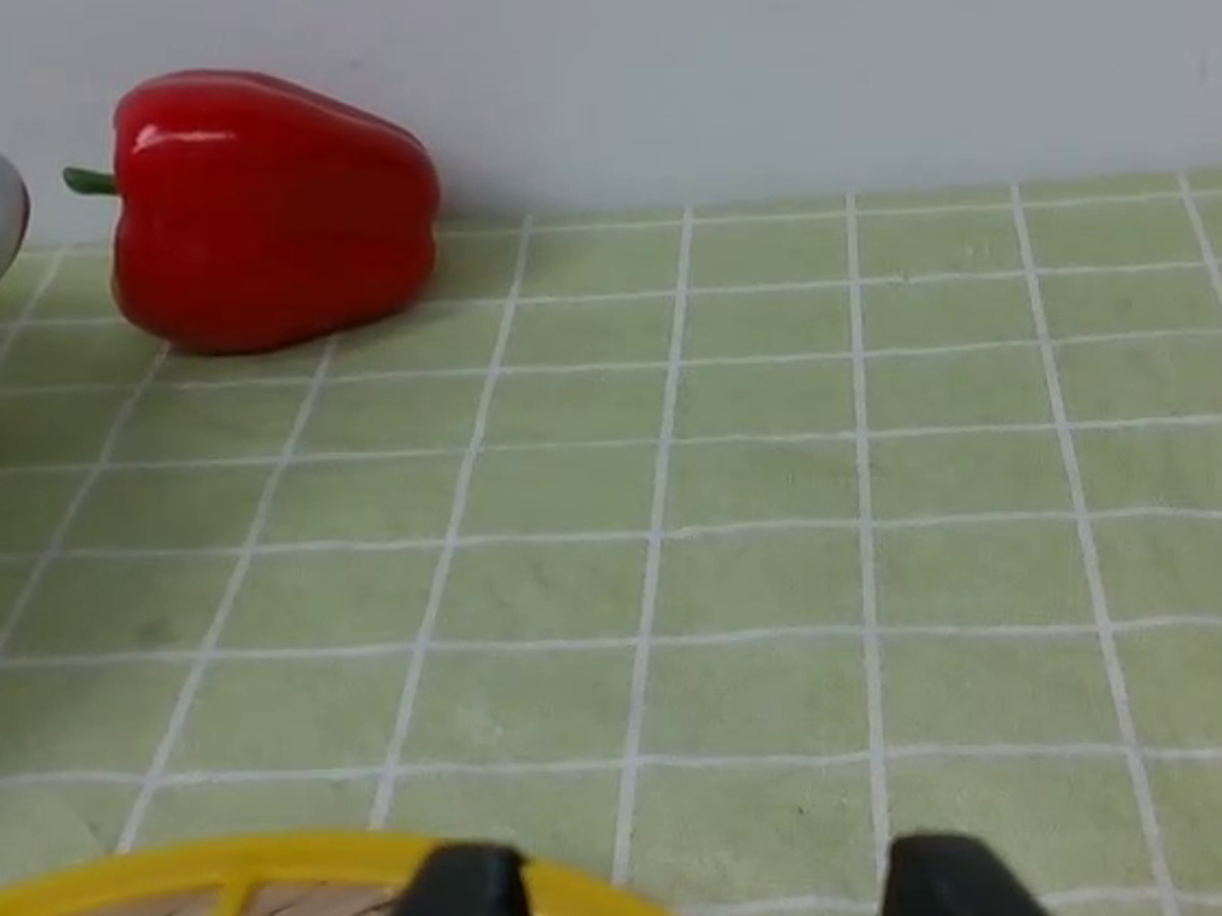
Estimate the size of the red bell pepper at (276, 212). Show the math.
True size ≈ 8.3 cm
Endpoints: (123, 212), (436, 212)
Size in the image = 436 - 123 = 313 px
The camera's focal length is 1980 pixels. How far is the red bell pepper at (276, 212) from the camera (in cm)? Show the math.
Depth = focal length · true size / size in the image = 1980 · 8.3 / 313 = 52.5 cm
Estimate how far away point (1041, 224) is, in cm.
51.8
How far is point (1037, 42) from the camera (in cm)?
53.6
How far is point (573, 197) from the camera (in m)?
0.577
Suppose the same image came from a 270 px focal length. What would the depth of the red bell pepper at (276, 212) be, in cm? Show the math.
Depth = focal length · true size / size in the image = 270 · 8.3 / 313 = 7.2 cm
